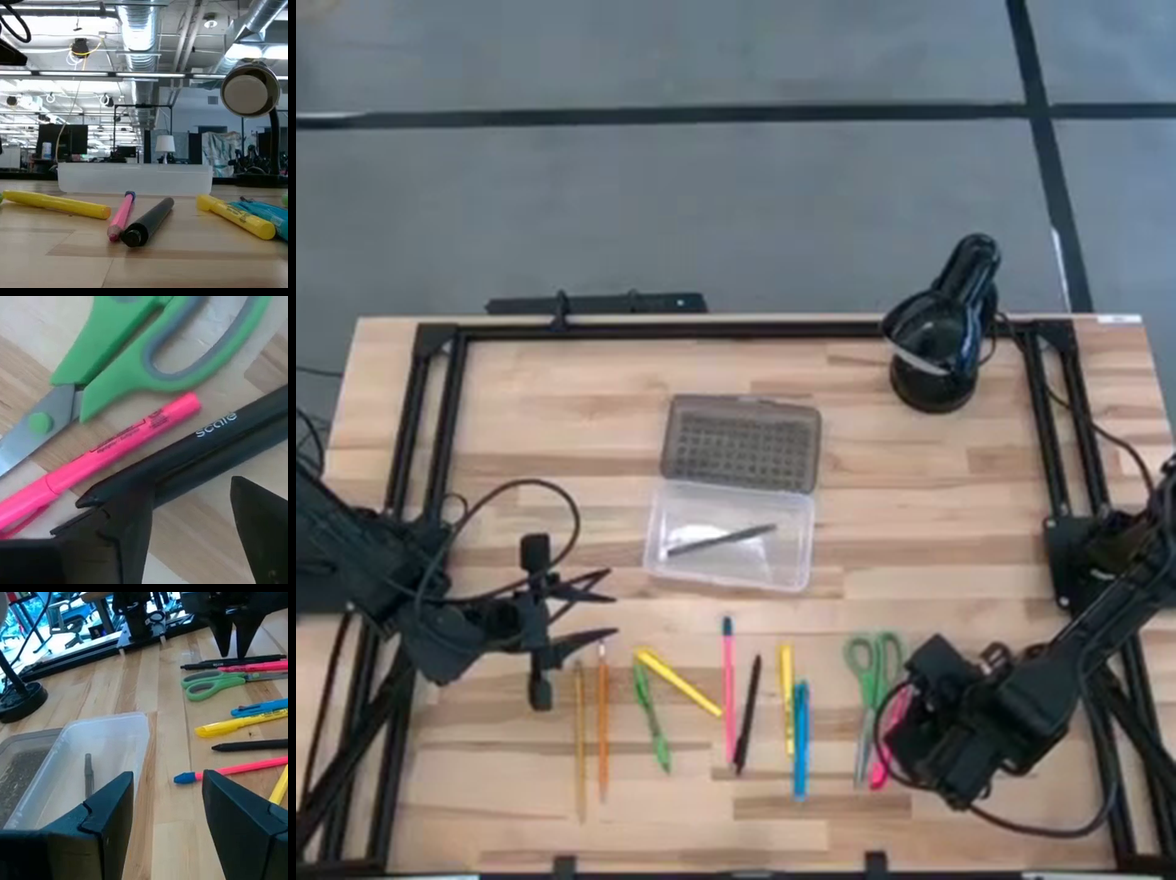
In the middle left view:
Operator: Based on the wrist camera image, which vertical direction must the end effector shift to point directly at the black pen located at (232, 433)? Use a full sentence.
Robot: From the wrist cam's viewpoint, getting the tool on the black pen located at (232, 433) means going up.
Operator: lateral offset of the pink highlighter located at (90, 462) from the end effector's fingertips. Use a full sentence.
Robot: To be in line with the pink highlighter located at (90, 462), the fingertips should slide 0.044 meters left.
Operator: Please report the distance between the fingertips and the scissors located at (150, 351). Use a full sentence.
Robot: Measured at the fingertips, my distance to the scissors located at (150, 351) is 0.058 meters.
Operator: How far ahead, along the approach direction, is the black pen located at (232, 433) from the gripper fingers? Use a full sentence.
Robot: Moving straight along its axis, the tool tip reaches the level of the black pen located at (232, 433) after 0.005 meters.
